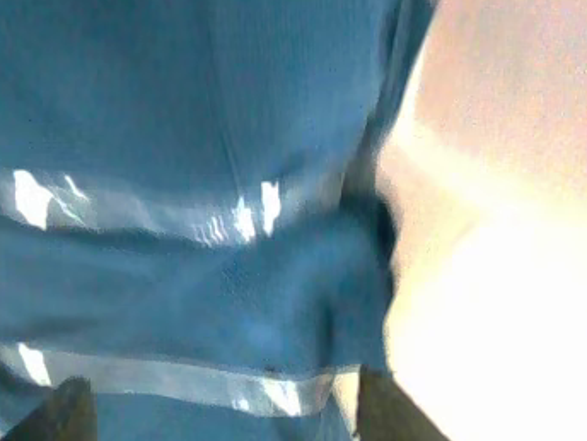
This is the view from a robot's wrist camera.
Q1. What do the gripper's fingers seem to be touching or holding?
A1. The dark finger tips at the bottom edge are at the blue fabric, but it isn't clear whether they are gripping it.

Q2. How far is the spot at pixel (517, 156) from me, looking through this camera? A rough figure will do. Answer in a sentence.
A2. The photo places the spot at pixel (517, 156) at a depth of 229 millimetres.

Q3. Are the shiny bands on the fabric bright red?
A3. No, they're silvery grey.

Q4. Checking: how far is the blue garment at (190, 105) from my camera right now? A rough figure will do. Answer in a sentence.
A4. The distance between the lens and the blue garment at (190, 105) is 150 millimetres.

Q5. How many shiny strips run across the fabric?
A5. There are two shiny strips across the fabric.

